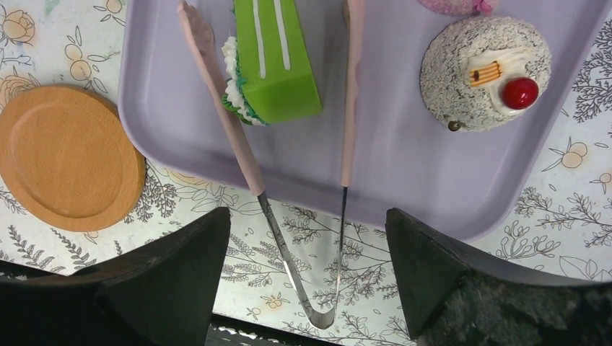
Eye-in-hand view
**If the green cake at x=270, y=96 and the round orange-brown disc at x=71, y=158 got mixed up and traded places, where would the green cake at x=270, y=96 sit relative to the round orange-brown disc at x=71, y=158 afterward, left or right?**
left

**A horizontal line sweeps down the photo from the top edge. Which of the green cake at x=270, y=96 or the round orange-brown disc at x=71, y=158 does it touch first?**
the green cake

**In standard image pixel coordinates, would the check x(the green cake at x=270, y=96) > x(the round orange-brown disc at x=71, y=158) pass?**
yes

